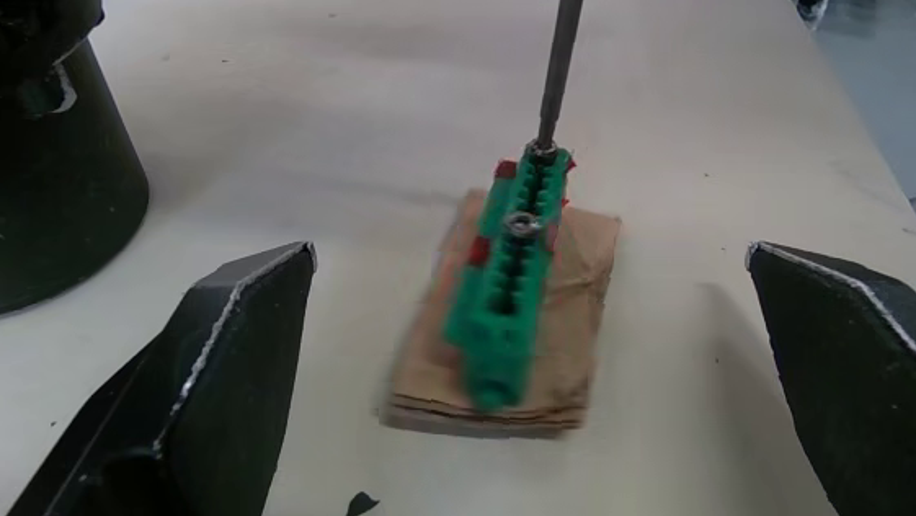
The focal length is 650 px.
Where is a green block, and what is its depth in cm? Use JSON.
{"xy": [492, 319], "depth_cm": 8.7}
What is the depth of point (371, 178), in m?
0.13
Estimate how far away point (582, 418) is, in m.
0.10
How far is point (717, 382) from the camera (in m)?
0.10
